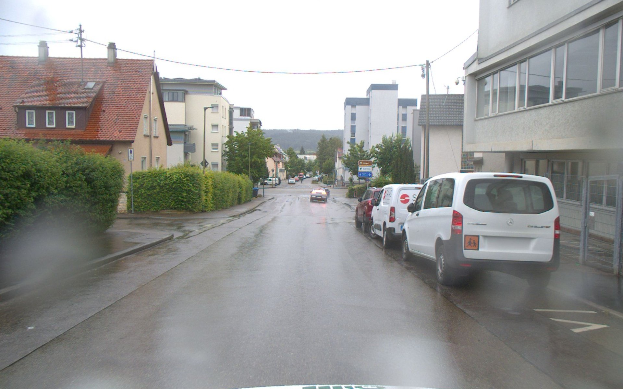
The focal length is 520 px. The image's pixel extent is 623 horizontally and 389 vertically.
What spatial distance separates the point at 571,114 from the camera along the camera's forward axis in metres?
16.5

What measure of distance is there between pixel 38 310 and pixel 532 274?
10.3 metres

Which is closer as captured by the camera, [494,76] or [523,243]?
[523,243]

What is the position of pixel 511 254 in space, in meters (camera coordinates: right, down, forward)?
(3.16, 0.98, 8.49)

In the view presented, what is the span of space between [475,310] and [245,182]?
40.1 m

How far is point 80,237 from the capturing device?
1447 cm

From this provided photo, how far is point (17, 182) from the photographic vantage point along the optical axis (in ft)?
33.8

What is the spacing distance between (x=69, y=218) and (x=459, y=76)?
19568 millimetres

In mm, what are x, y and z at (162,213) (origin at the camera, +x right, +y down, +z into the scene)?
(-8442, 1164, 28751)

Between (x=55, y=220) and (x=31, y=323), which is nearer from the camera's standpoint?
(x=31, y=323)

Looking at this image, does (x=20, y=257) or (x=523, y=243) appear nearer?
(x=523, y=243)

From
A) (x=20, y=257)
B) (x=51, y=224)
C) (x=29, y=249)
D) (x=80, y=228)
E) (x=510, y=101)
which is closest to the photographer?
(x=20, y=257)

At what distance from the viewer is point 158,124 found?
3695cm

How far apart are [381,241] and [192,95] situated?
2556 inches

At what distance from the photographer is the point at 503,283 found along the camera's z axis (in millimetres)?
8362

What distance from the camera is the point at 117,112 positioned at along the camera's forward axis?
1262 inches

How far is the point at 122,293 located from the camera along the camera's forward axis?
7972 mm

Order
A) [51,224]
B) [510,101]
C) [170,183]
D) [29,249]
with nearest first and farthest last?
[29,249]
[51,224]
[510,101]
[170,183]

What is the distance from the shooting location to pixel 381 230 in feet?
53.0

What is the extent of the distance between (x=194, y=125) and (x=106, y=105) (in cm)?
4488

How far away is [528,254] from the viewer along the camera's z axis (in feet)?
26.3

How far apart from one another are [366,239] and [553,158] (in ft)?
37.1

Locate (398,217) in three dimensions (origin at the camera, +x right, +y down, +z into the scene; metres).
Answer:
(2.26, 0.68, 14.38)
